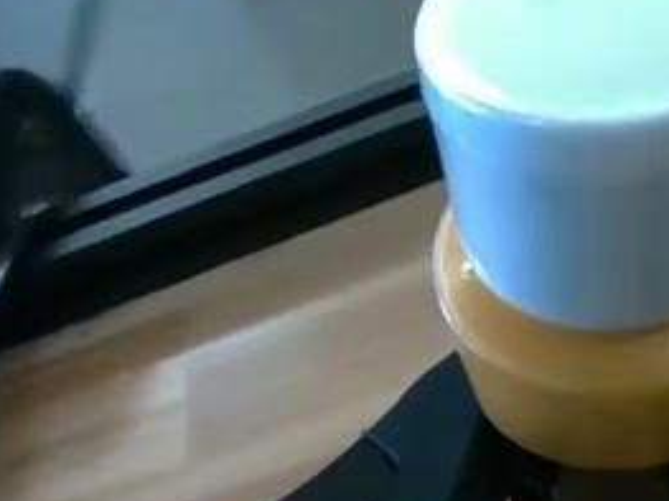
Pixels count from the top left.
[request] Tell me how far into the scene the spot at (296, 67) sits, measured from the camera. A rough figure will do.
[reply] 186 cm
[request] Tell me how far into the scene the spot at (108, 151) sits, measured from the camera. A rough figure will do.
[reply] 25 cm
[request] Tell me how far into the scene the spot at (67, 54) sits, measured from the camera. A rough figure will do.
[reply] 226 cm
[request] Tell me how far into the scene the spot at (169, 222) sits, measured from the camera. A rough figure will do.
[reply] 20 cm
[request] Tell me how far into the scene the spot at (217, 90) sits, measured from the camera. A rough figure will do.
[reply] 191 cm
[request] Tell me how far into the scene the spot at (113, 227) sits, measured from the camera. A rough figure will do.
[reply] 20 cm
